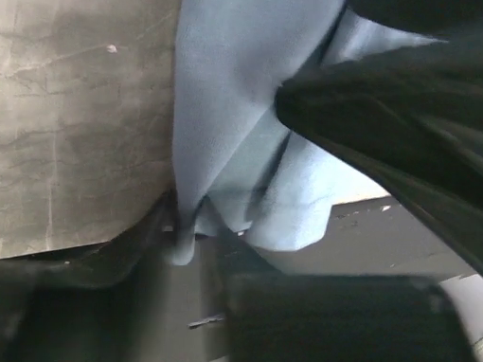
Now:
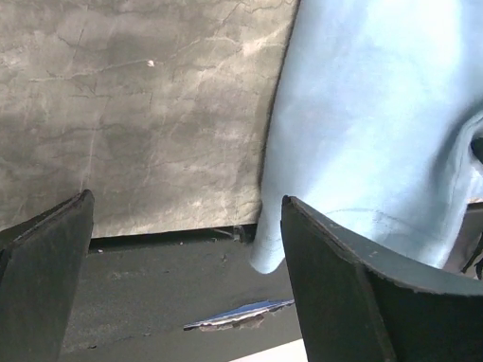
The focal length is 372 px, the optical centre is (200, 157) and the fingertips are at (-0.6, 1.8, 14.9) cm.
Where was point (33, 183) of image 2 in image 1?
out of view
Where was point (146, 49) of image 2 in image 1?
[103, 32]
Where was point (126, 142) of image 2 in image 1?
[95, 143]
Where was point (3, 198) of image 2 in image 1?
out of view
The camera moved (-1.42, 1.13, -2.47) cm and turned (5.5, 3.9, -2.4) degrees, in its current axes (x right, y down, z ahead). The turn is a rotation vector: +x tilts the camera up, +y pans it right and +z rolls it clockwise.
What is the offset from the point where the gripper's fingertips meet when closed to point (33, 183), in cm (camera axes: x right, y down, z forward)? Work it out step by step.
In image 1: out of view, so can't triangulate
Estimated depth ≈ 13.8 cm
Right of the camera = (x − centre x) × depth / focal length = (33 − 200) × 13.8 / 372 = -6.2 cm
Down from the camera = (y − centre y) × depth / focal length = (183 − 157) × 13.8 / 372 = 1.0 cm
Offset = (right, down, depth) − fingertips = (-6.2, 1.0, 13.8) − (-0.6, 1.8, 14.9) = (-5.6, -0.8, -1.1) cm
Between the fingers? no
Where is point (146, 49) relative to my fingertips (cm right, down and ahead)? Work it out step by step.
In image 1: (103, 32)
Lens distortion: small
With the camera's turn undone = (103, 32) rotated by (-5.5, -3.9, 2.4) degrees = (83, 64)
Parallax in x = 83 − 146 = -63 px
Pixels from centre = 83 − 200 = -117 px
Depth = (focal length × move right − pixels from centre × move ahead) / parallax = (372 × (-1.42) − (-117) × (-2.47)) / (-63) = (-528.24 − 288.99) / (-63) = -817.23 / (-63) = 13.0 cm
Right of the camera = (x − centre x) × depth / focal length = (146 − 200) × 13.0 / 372 = -1.9 cm
Down from the camera = (y − centre y) × depth / focal length = (49 − 157) × 13.0 / 372 = -3.8 cm
Offset = (right, down, depth) − fingertips = (-1.9, -3.8, 13.0) − (-0.6, 1.8, 14.9) = (-1.3, -5.6, -1.9) cm
Between the fingers? no
